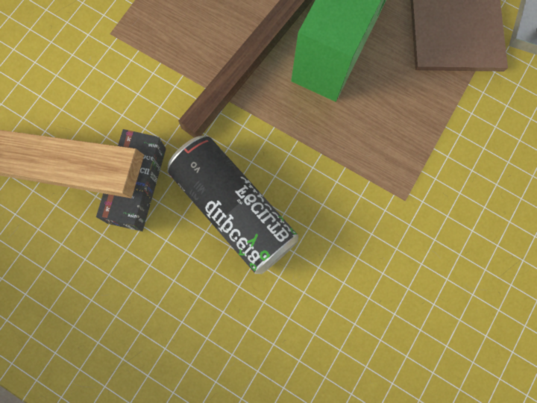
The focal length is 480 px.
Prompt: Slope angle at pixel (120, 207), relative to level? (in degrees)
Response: 0°

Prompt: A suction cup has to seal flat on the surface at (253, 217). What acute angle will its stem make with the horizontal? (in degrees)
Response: 82°

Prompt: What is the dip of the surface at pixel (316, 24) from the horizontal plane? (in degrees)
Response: 0°

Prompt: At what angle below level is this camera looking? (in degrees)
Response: 77°

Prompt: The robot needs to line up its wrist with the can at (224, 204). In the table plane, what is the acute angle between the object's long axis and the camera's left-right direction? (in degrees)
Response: 49°

